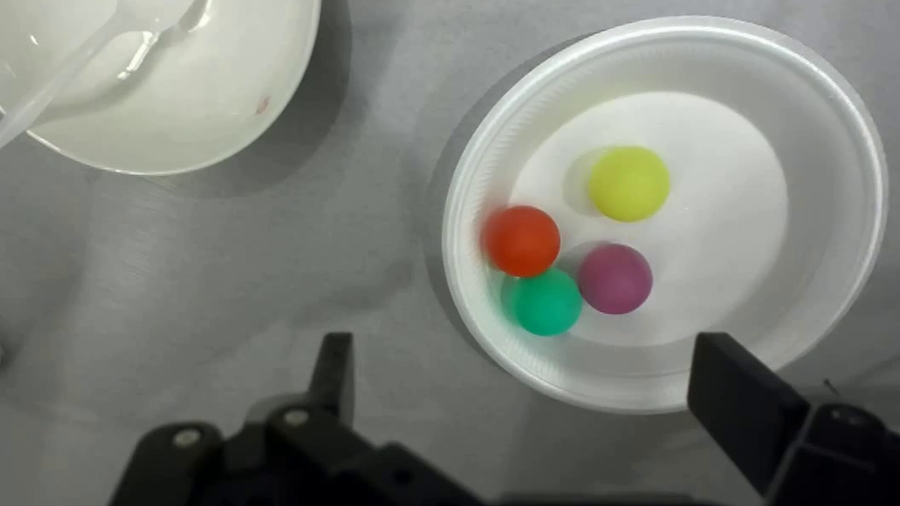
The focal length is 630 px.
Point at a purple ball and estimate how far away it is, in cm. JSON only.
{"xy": [614, 273], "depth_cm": 33.6}
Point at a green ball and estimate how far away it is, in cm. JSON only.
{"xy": [542, 298], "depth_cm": 34.6}
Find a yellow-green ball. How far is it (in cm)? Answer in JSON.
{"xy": [629, 176], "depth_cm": 32.4}
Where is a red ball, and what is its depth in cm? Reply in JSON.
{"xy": [519, 230], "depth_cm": 32.7}
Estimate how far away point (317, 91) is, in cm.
34.8
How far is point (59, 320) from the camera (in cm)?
43.1
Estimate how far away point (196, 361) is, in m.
0.434
